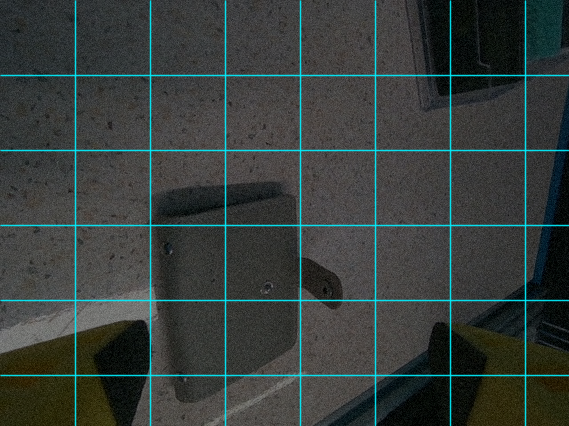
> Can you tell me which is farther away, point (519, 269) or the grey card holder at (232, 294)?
Point (519, 269)
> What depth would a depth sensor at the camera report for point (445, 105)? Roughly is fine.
268 mm
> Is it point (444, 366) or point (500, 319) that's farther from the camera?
Point (500, 319)
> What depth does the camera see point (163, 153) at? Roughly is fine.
166 mm
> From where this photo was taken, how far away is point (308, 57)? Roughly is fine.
204 mm
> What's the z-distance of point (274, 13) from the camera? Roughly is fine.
186 mm
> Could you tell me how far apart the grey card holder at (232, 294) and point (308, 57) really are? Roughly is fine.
144 mm
